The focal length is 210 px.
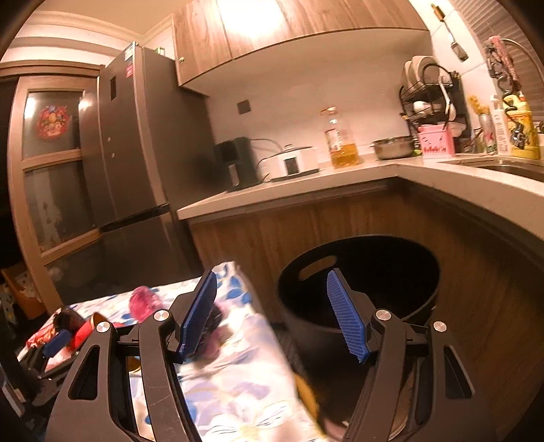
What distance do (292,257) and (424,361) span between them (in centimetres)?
84.0

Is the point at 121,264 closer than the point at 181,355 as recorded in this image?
No

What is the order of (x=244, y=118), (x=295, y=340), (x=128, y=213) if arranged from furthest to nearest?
1. (x=244, y=118)
2. (x=128, y=213)
3. (x=295, y=340)

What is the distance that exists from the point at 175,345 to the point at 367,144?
1.371 m

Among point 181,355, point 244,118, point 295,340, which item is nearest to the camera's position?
point 181,355

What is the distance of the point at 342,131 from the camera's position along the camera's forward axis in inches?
39.04

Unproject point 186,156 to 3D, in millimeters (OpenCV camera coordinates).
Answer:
(-473, -367, 1071)

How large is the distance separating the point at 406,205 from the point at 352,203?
0.222 m

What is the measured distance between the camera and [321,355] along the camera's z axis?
180 millimetres

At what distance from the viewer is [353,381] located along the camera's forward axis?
0.565ft

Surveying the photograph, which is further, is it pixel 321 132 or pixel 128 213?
pixel 321 132

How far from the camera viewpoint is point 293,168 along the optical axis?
1.001 m

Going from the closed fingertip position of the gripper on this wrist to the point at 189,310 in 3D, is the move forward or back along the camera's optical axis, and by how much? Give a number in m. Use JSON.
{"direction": "back", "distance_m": 0.049}

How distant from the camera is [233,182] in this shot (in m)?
1.133

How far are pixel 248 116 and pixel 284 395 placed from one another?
4.752 ft

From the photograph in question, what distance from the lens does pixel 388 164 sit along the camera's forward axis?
0.659 metres

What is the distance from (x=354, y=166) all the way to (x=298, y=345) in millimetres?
851

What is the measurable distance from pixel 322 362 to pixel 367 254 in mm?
216

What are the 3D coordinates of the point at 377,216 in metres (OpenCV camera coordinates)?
(0.417, -0.022, 0.746)

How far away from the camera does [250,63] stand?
3.165ft

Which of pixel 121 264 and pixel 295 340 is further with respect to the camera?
pixel 121 264

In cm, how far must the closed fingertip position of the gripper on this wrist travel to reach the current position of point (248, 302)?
27.7

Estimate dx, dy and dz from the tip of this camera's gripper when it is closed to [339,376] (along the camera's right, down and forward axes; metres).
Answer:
(0.076, 0.135, 0.049)

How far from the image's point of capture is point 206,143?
4.229ft

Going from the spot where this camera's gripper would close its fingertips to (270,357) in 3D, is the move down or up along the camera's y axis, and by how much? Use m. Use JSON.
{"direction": "down", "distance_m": 0.135}

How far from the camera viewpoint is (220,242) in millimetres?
963

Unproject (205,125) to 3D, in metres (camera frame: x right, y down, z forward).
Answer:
(-0.448, -0.666, 1.291)
